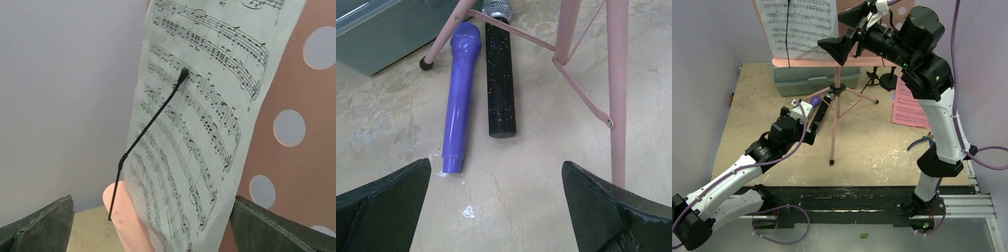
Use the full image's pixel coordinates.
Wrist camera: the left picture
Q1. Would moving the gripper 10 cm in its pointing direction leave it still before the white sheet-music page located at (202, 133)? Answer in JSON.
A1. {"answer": false}

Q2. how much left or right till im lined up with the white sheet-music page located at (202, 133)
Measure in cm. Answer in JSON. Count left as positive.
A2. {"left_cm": -3.5}

